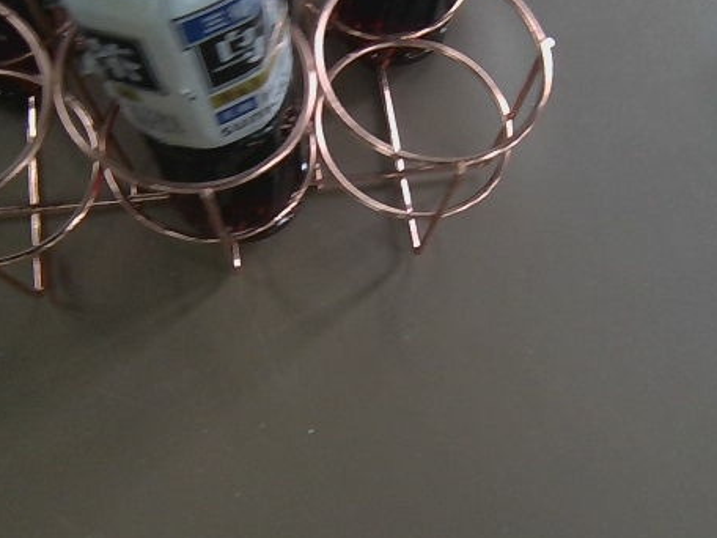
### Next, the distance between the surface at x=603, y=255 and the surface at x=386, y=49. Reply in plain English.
Close to 15.7cm.

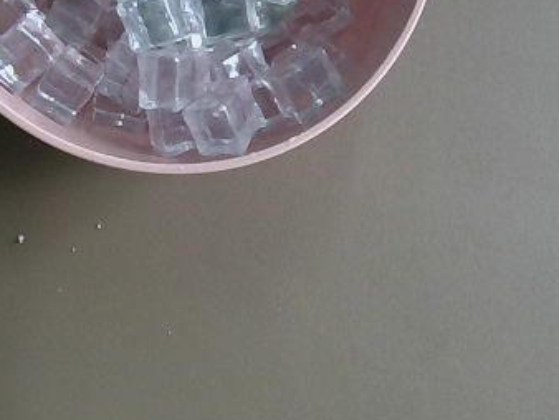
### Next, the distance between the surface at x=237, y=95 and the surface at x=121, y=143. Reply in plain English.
Close to 6.2cm.

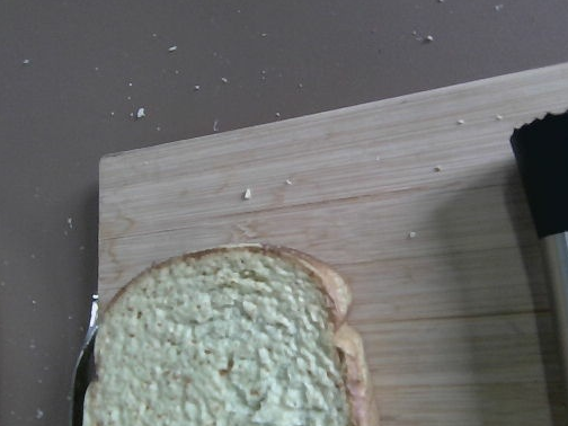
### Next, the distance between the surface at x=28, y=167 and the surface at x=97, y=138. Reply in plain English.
Close to 4.6cm.

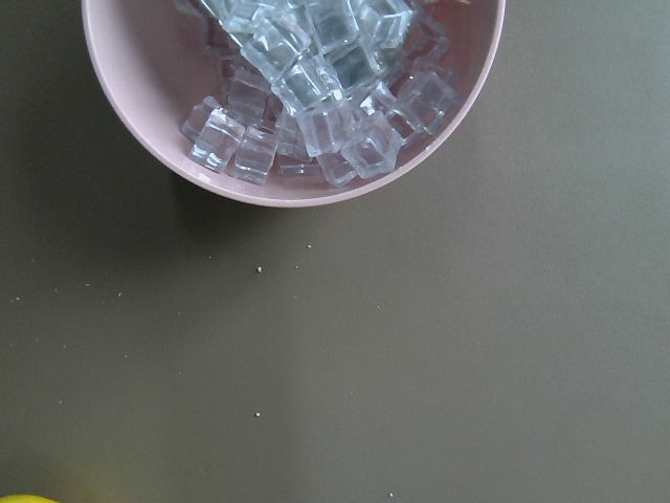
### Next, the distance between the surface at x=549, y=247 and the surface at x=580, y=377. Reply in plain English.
Close to 9.0cm.

